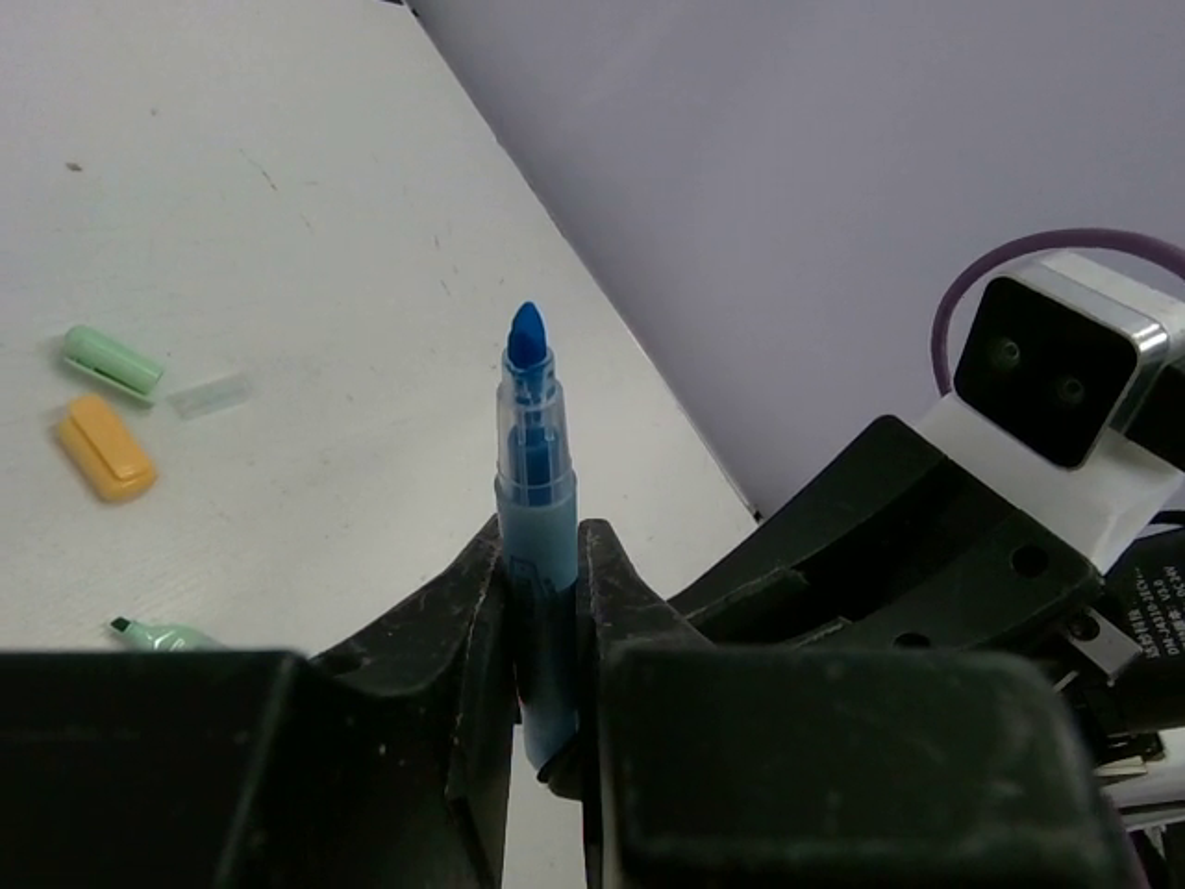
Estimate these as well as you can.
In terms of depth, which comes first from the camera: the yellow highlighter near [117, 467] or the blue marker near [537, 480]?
Of the yellow highlighter near [117, 467] and the blue marker near [537, 480], nearest the camera position is the blue marker.
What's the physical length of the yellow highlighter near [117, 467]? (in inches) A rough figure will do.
The object referred to as the yellow highlighter near [117, 467] is roughly 2 inches long.
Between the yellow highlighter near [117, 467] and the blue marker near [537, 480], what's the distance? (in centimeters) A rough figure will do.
As the crow flies, the yellow highlighter near [117, 467] to the blue marker near [537, 480] is 28 centimeters.
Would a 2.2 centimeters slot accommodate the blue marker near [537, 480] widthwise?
Yes
